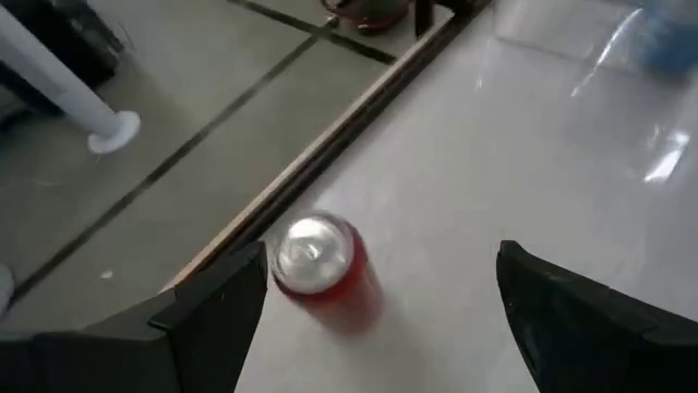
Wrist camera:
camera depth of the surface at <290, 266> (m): 0.224
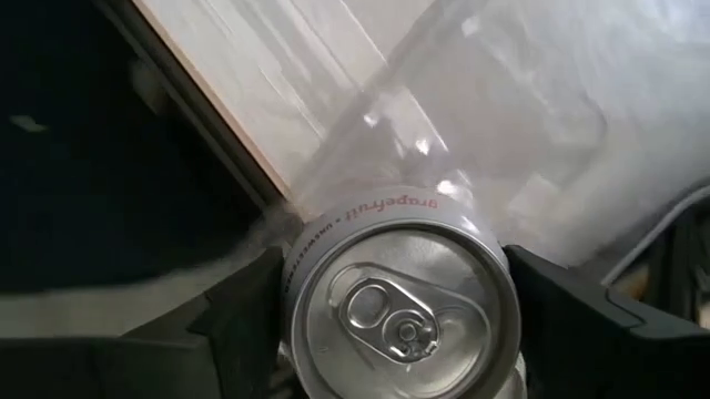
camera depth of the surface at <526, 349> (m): 0.086
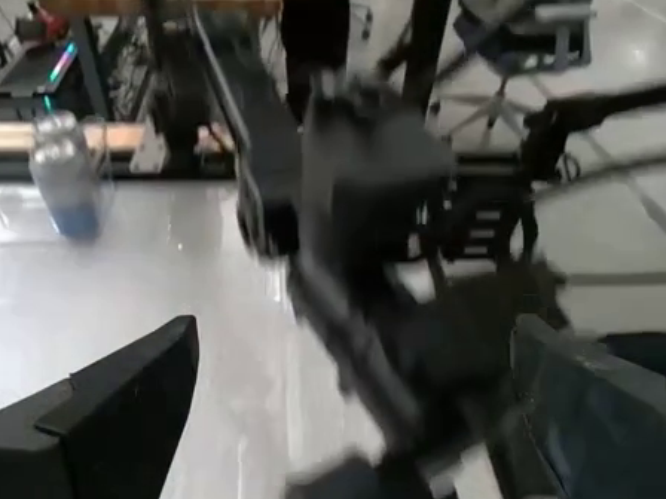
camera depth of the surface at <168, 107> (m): 0.697
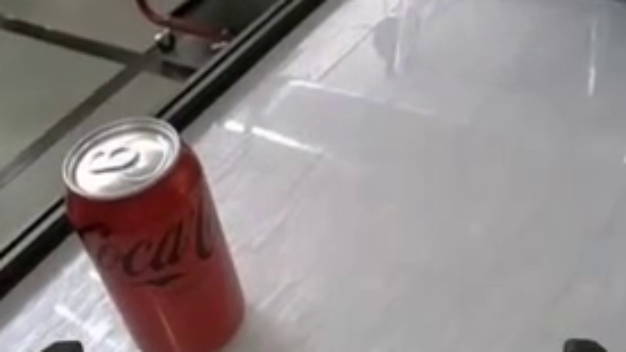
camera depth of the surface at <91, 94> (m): 2.310
